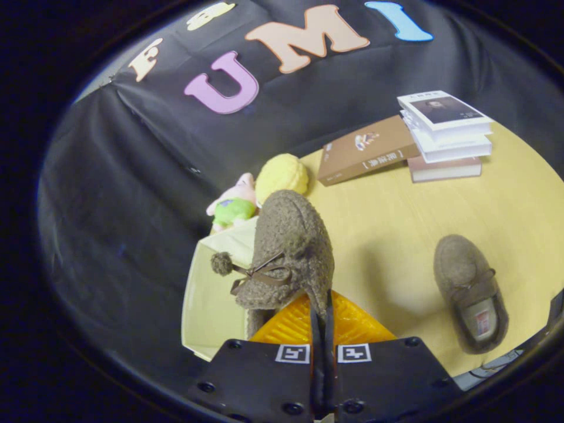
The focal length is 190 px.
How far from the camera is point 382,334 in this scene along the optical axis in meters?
0.067

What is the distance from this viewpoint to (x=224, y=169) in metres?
0.979

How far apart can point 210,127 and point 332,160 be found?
645 millimetres

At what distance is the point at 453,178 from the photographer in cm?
27.2

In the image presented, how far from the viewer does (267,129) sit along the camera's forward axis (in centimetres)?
77.1

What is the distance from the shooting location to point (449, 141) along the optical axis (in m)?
0.254

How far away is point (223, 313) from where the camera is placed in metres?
0.353

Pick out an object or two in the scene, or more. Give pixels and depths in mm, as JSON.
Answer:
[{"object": "box", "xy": [208, 294], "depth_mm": 353}, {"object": "tabletop", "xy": [413, 229], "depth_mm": 282}]

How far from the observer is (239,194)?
0.609m

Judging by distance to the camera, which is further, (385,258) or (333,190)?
(333,190)

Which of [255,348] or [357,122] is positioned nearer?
[255,348]

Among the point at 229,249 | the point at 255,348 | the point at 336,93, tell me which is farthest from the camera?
the point at 336,93

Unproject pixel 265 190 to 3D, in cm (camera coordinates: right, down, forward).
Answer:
(-4.6, -6.3, 51.1)

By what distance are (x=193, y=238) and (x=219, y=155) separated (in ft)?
1.547

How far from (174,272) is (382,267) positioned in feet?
2.580

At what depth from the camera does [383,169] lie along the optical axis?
0.406 metres

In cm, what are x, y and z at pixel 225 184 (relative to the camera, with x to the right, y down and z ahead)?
(-32.7, -17.6, 105.8)

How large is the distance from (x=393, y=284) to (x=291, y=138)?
0.750 meters
